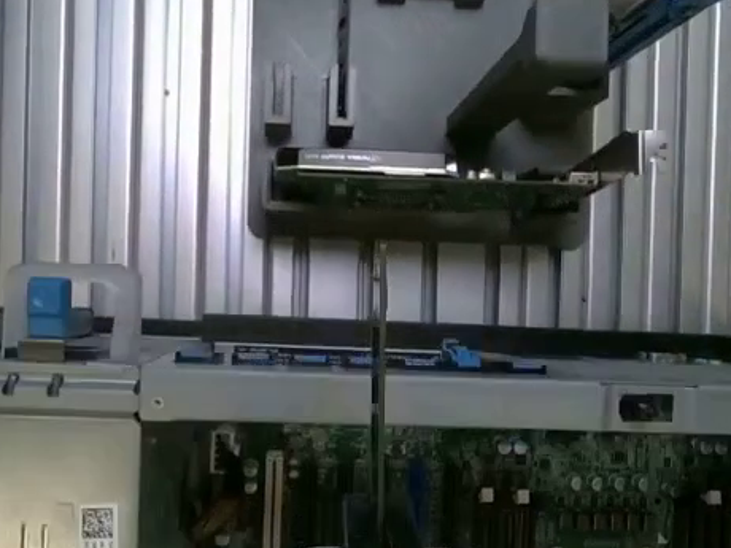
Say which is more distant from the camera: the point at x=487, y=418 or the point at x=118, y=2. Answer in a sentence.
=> The point at x=118, y=2 is more distant.
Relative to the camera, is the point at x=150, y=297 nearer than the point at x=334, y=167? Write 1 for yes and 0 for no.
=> 0
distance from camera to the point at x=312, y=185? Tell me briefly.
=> Depth: 31.8 centimeters.
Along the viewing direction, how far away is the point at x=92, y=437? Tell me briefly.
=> About 19.9 centimeters from the camera.
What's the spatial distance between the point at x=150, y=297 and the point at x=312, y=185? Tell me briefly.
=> Around 12.6 centimeters, point to point.
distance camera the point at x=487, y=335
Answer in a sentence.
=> Its depth is about 37.3 centimeters.
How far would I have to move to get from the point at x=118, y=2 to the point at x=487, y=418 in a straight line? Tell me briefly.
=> Around 32.5 centimeters, point to point.
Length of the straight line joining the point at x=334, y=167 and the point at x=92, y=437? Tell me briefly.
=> Looks like 16.7 centimeters.
